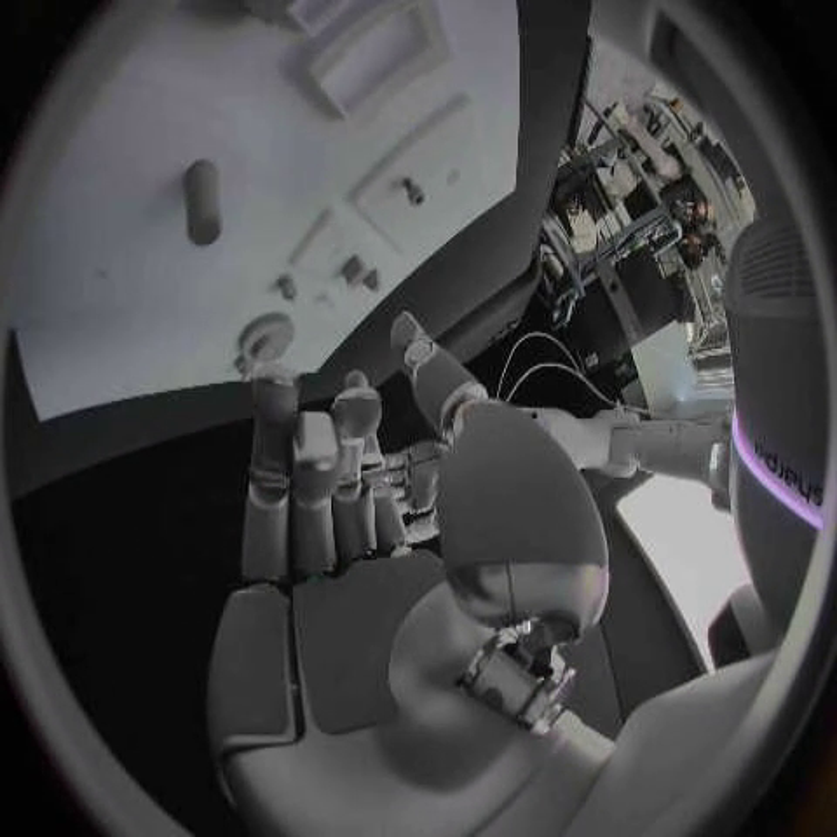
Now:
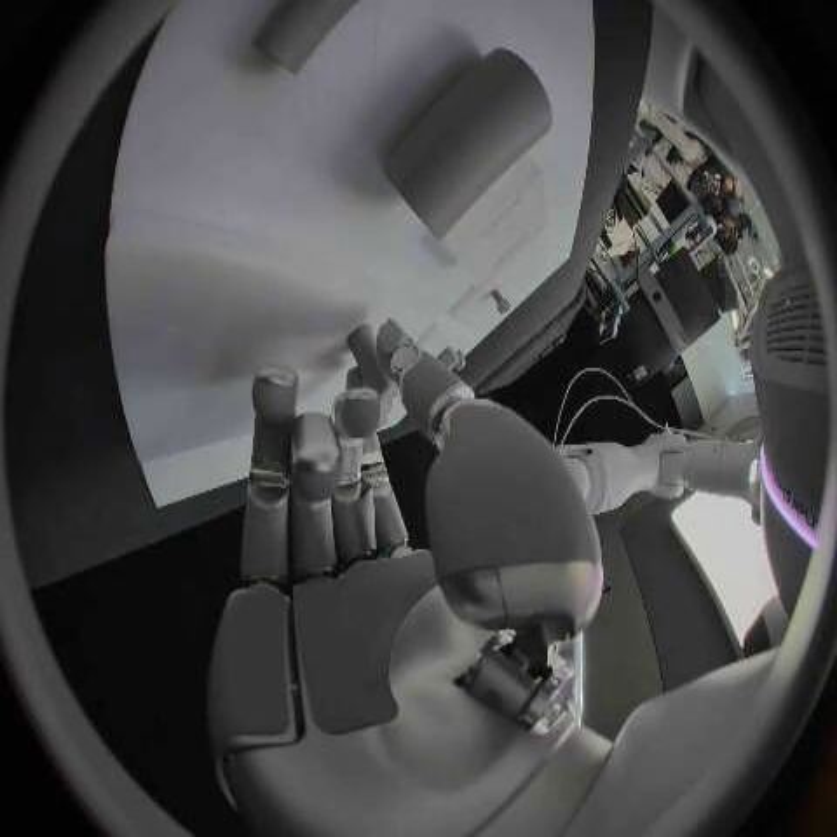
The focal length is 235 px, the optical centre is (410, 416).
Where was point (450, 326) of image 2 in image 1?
[353, 222]
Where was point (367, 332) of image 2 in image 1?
[209, 168]
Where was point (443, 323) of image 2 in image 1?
[342, 213]
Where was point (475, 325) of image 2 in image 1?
[392, 237]
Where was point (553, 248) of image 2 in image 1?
[489, 160]
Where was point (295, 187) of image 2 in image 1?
out of view
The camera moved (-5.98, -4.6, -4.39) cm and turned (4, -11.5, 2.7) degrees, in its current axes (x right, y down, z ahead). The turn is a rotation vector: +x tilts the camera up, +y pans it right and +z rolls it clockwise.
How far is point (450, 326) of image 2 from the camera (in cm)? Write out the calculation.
Same point in image 1: (353, 222)
Lens distortion: too large to triangulate
Depth by eye ≈ 23.7 cm
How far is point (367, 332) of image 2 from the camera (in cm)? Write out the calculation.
Same point in image 1: (209, 168)
Lens distortion: too large to triangulate
Depth by eye ≈ 12.9 cm
